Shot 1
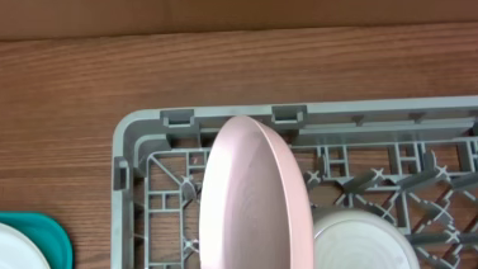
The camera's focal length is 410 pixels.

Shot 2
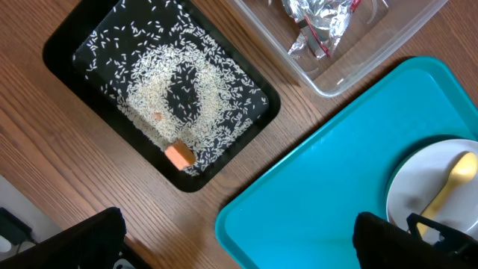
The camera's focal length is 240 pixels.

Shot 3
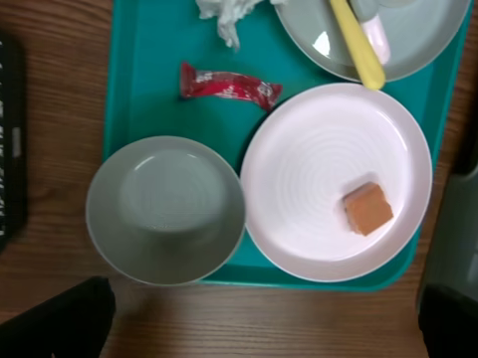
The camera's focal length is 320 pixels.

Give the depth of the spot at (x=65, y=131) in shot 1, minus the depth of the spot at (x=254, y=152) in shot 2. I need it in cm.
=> 8.4
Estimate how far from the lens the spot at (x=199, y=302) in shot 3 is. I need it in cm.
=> 32.5
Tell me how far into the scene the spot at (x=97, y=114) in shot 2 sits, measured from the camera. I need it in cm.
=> 31.6
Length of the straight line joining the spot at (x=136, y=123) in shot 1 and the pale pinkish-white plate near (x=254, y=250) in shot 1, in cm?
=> 14.6
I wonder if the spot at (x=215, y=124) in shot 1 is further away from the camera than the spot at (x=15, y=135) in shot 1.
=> No.
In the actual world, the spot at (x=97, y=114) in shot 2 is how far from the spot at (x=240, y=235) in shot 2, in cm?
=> 27.4
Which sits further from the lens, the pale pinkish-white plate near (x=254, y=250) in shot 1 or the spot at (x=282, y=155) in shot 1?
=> pale pinkish-white plate near (x=254, y=250) in shot 1
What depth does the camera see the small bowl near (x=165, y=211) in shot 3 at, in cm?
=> 30.0
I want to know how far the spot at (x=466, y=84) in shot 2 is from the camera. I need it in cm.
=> 35.0
